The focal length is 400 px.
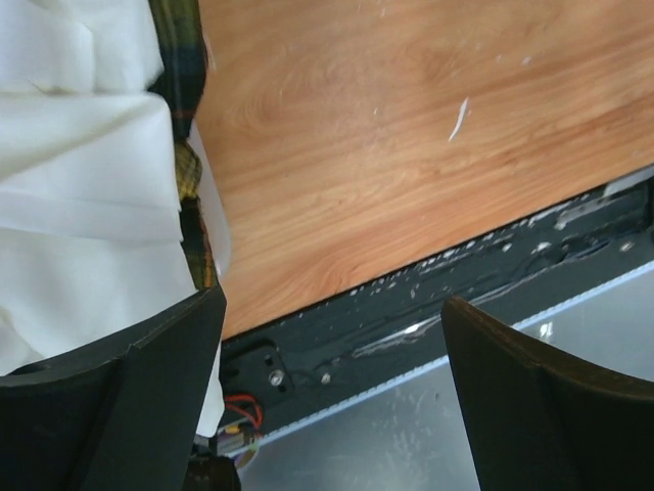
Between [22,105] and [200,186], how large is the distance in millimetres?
76

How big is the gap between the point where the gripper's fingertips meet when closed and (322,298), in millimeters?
209

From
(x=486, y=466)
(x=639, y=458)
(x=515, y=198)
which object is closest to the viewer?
(x=639, y=458)

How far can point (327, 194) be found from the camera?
12.61 inches

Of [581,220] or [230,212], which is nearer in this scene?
[230,212]

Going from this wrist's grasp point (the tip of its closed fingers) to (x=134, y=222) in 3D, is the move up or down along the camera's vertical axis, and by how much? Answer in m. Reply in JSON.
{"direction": "up", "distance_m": 0.028}

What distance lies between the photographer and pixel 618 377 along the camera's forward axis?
0.074 meters

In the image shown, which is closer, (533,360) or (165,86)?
(533,360)

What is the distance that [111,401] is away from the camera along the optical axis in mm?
75

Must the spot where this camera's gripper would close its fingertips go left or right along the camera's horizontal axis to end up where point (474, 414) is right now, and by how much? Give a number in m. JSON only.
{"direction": "right", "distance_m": 0.041}

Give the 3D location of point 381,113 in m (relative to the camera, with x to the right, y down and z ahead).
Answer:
(0.037, -0.104, 0.305)

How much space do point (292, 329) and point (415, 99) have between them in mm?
220

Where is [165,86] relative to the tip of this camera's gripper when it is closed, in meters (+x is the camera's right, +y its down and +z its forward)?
(-0.063, -0.080, 0.001)

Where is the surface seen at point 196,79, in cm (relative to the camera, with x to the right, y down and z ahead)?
(-5.5, -6.8, 15.8)

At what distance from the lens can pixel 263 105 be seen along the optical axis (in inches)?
11.06

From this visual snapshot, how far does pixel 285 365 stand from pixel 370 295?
103 mm

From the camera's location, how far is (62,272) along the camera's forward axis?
5.18 inches

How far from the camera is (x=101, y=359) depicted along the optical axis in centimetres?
7.8

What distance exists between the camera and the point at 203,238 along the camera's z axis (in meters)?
0.193

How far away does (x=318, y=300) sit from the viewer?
35.7cm

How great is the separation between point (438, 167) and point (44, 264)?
286 mm

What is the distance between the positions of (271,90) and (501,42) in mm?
184

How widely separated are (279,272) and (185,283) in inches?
7.21

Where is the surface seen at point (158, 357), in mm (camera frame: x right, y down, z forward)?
(-42, 26, 95)

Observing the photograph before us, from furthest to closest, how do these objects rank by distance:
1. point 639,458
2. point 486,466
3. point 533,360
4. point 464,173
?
point 464,173 > point 486,466 > point 533,360 > point 639,458

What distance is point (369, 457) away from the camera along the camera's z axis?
45.6 cm
